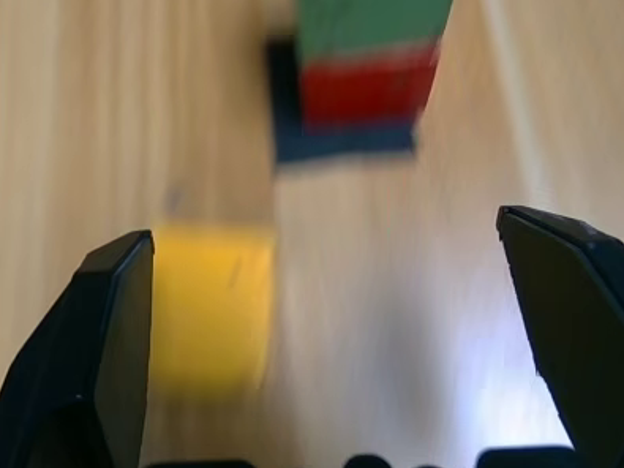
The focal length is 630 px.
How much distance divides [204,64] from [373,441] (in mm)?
145

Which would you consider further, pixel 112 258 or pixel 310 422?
pixel 310 422

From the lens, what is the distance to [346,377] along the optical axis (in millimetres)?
199

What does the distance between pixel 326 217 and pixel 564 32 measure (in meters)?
0.11

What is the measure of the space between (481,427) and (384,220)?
7.1cm

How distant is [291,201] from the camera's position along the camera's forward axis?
0.22 m

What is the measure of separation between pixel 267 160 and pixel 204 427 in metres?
0.09

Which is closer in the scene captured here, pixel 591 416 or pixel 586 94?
pixel 591 416

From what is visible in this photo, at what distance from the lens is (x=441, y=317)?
20.4 centimetres

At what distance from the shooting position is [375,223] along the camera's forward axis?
0.700 feet

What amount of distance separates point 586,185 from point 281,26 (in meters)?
0.12

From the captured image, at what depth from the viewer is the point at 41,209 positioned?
0.21 metres

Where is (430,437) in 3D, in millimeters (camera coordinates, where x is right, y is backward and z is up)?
(35, -193, -61)

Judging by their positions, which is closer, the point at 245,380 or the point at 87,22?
the point at 245,380

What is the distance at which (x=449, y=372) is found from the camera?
0.20 meters

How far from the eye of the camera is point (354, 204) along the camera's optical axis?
0.22 meters

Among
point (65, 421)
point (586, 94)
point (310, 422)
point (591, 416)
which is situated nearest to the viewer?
point (65, 421)

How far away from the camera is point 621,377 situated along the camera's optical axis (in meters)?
0.09

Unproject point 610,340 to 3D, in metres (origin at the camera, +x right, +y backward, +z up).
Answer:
(0.041, -0.090, -0.015)

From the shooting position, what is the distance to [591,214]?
0.700 ft

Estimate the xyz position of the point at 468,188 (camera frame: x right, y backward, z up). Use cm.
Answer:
(5.2, -21.7, 1.5)

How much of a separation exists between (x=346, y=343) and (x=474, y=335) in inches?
1.57

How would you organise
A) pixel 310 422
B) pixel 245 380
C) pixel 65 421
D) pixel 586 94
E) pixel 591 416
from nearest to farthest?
pixel 65 421, pixel 591 416, pixel 245 380, pixel 310 422, pixel 586 94
